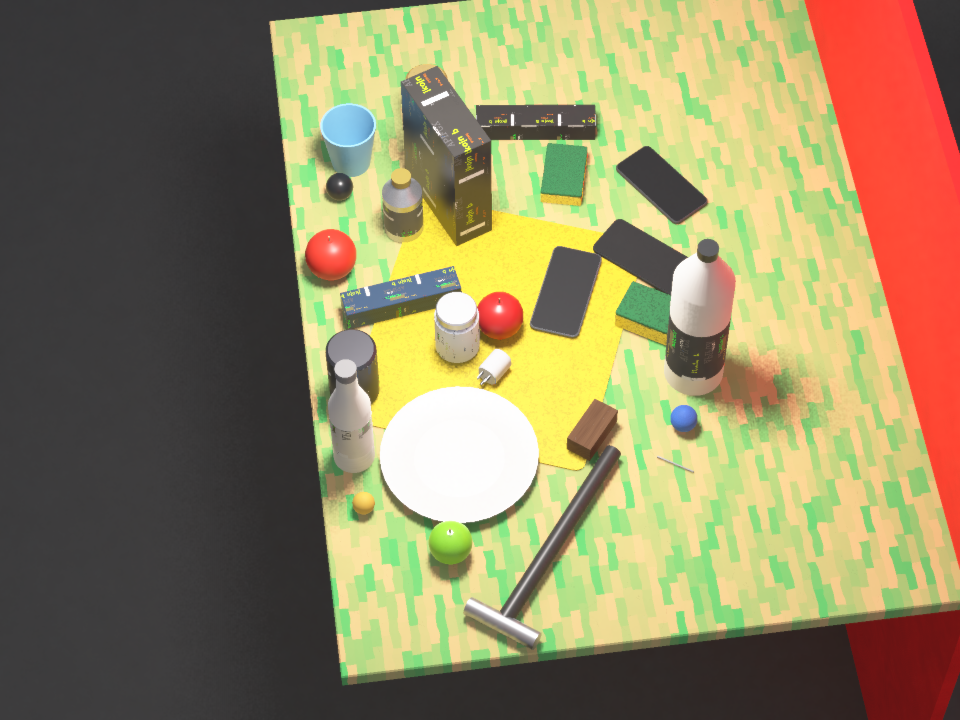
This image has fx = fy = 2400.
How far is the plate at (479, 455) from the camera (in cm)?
347.0
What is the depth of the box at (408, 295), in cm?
361.0
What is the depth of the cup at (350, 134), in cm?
378.6
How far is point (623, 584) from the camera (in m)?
3.367
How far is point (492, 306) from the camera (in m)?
3.546
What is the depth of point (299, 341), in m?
4.540
